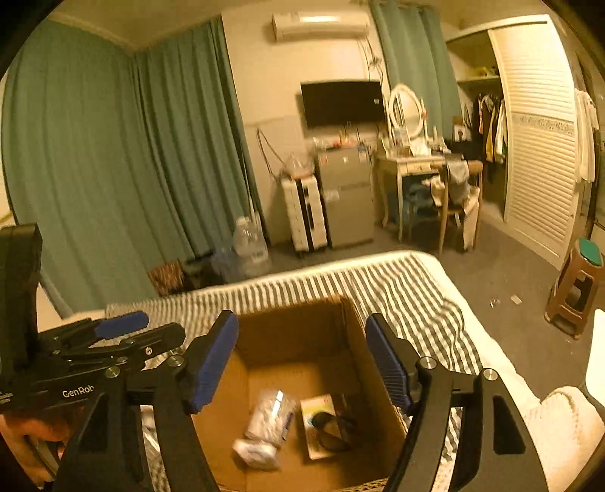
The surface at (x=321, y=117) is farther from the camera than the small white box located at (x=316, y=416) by 1.49 m.
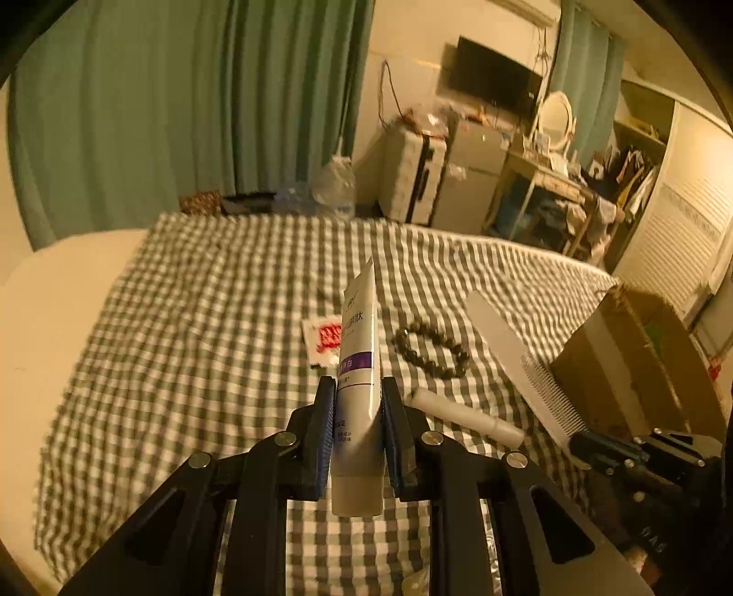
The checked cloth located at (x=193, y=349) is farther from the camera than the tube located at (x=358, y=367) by 0.14 m.
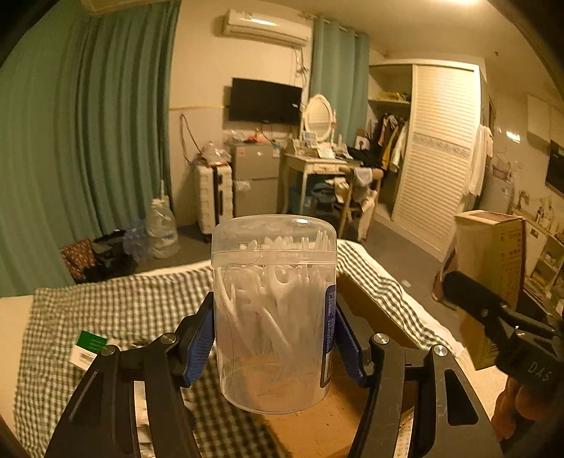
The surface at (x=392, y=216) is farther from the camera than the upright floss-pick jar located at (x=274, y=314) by 2.18 m.
